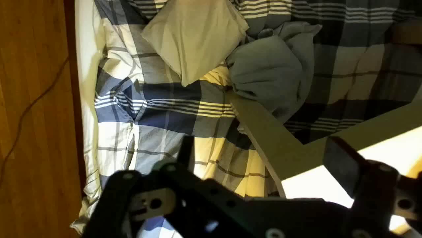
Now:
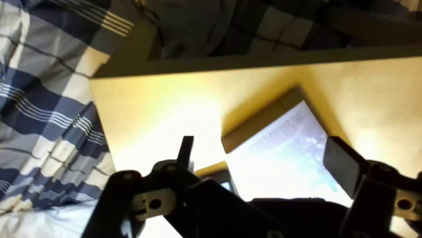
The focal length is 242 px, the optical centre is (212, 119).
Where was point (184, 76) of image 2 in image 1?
[360, 151]
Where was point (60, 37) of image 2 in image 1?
[165, 135]
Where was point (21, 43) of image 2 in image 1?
[136, 150]
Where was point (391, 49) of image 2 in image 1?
out of view
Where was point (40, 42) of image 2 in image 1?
[150, 144]
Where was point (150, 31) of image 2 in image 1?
[261, 110]
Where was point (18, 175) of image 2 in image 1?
out of view
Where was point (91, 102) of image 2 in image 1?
hidden
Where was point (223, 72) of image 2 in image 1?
[396, 136]
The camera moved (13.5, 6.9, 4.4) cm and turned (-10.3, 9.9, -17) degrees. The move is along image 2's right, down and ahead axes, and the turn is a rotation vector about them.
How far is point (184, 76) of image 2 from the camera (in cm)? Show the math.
Same point in image 1: (360, 151)
Lens distortion: small
With the camera's turn undone = (360, 151) rotated by (10.3, -9.9, 17) degrees = (298, 139)
Shift in x = 298 − 184 = 114 px
Pixels from centre = 298 − 212 = 86 px
Depth = (focal length × move right − pixels from centre × move ahead) ÷ shift = (242 × 13.5 − 86 × 4.4) ÷ 114 = (3267 − 378.4) ÷ 114 = 2888.6 ÷ 114 = 25.3 cm
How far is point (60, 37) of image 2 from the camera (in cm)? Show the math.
Same point in image 1: (165, 135)
Lens distortion: small
With the camera's turn undone = (165, 135) rotated by (10.3, -9.9, 17) degrees = (123, 70)
Shift in x = 123 − 60 = 63 px
Pixels from centre = 123 − 212 = -89 px
Depth = (focal length × move right − pixels from centre × move ahead) ÷ shift = (242 × 13.5 − (-89) × 4.4) ÷ 63 = (3267 − (-391.6)) ÷ 63 = 3658.6 ÷ 63 = 58.1 cm
